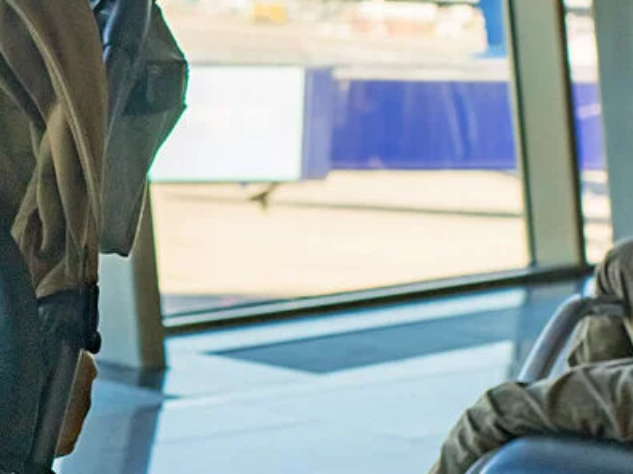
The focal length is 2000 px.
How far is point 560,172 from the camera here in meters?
7.44

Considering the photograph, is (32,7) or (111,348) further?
(111,348)

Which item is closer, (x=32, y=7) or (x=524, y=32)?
(x=32, y=7)

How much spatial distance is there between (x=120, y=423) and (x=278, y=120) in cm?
260

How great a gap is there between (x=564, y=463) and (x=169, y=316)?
3452mm

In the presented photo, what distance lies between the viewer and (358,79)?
291 inches

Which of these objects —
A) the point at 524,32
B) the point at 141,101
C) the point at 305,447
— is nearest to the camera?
the point at 141,101

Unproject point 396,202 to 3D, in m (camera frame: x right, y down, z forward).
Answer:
(0.29, -0.13, 7.55)

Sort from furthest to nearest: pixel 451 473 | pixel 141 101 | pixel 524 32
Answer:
1. pixel 524 32
2. pixel 451 473
3. pixel 141 101

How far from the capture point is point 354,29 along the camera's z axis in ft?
23.7

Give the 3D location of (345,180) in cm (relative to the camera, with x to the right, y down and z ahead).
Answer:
(10, -21, 738)

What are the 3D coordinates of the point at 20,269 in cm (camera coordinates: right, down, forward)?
(-28, 3, 188)

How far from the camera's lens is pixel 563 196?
746 centimetres

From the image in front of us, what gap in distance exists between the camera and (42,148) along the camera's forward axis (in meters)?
1.99

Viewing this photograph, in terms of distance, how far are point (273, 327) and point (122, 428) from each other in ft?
5.71

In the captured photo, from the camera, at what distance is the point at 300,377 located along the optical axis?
5.34m

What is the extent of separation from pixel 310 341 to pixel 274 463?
5.63 ft

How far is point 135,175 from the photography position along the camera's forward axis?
221 cm

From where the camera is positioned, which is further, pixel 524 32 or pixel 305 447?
pixel 524 32

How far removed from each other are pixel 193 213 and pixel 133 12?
4.51 metres

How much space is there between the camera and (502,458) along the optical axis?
272 cm

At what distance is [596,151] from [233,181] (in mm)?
1727

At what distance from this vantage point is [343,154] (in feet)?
24.2
